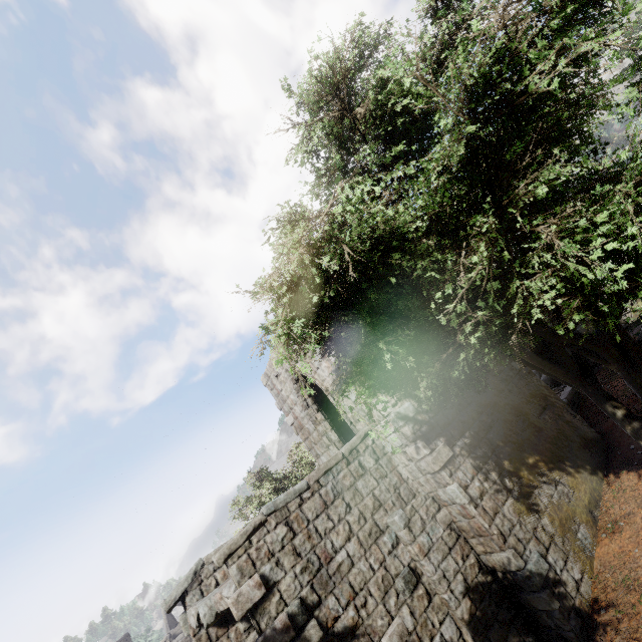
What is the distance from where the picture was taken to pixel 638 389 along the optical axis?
18.0 feet

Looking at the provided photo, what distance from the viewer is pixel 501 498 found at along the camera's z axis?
7.89m

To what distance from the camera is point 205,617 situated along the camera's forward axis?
724cm

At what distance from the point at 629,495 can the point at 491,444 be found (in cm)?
347

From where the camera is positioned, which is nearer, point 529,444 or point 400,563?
point 400,563

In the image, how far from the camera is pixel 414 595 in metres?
7.14

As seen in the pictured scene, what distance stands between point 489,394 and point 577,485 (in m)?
3.11

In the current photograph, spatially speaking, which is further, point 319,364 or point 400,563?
point 319,364

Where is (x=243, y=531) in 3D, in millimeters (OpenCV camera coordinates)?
(-1671, 4516, 6898)

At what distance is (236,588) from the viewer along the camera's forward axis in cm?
657

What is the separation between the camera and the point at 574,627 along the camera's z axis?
6.61m

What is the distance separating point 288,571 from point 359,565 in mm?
1635

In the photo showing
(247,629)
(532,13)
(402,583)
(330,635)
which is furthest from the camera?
(247,629)

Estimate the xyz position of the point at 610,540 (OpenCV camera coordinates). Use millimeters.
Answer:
(6980, 5286, 7742)

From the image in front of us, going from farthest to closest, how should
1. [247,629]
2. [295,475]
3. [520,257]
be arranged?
1. [295,475]
2. [247,629]
3. [520,257]

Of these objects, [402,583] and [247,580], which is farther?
[402,583]

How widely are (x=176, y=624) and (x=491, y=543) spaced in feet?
159

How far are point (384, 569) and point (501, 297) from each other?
259 inches

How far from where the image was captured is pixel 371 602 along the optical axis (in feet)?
22.5

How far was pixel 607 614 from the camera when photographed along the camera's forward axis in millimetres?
6578

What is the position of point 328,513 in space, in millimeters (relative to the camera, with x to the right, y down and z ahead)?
(179, 4579, 7652)

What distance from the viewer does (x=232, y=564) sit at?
652 cm

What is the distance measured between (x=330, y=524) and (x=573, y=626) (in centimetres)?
529
